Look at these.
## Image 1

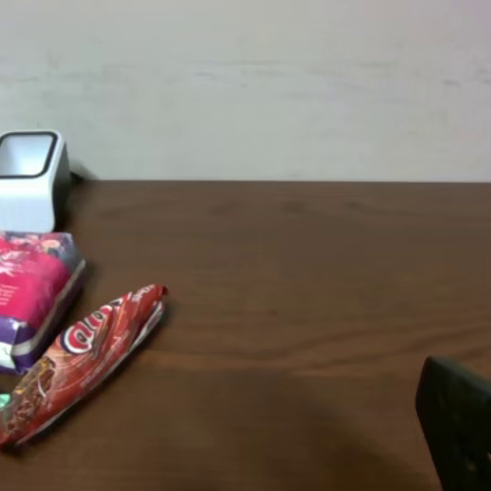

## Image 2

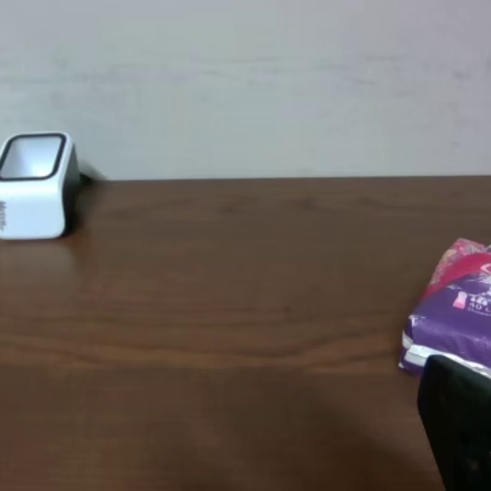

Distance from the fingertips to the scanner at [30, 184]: 419 millimeters.
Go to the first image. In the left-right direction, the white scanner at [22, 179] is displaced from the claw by 176 millimeters left.
